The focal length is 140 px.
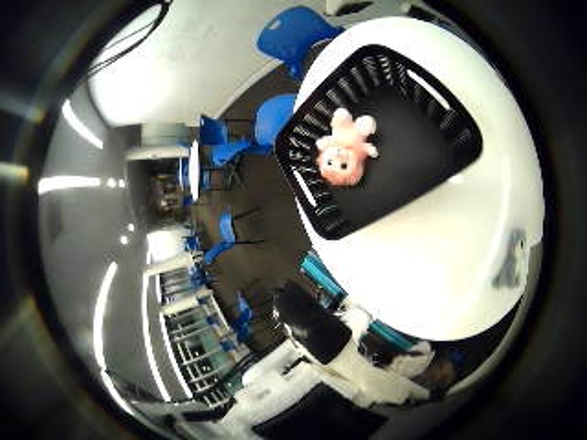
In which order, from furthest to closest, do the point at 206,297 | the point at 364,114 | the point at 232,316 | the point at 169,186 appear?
the point at 169,186 → the point at 206,297 → the point at 232,316 → the point at 364,114

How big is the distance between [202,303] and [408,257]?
683.2cm

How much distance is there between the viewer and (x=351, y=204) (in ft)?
1.143

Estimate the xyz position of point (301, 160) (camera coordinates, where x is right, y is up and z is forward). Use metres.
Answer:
(0.030, 0.166, 0.392)

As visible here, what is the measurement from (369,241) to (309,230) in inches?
7.90

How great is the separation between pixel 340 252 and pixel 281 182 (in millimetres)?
1425

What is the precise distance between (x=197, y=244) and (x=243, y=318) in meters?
3.729

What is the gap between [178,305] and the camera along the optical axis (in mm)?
4082

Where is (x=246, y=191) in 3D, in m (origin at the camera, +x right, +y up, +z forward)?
(-0.757, 0.419, 2.256)

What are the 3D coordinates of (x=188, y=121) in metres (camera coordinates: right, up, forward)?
(-2.950, 2.698, 2.824)

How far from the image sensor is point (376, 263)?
12.74 inches

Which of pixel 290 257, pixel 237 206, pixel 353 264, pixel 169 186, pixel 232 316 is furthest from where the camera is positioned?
pixel 169 186

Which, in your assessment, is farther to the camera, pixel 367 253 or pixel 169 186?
pixel 169 186

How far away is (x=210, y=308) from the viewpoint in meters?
4.577

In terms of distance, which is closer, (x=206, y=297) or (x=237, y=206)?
(x=237, y=206)

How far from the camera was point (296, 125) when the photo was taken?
1.015ft

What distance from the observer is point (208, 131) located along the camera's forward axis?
132.1cm

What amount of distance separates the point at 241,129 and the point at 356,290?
9.210 feet

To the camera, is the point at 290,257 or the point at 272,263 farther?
the point at 272,263

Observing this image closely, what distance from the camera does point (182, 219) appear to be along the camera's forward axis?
5945 mm

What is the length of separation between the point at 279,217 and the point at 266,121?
3.702 feet

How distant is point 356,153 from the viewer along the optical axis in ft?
0.880

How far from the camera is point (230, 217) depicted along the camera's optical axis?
1758mm
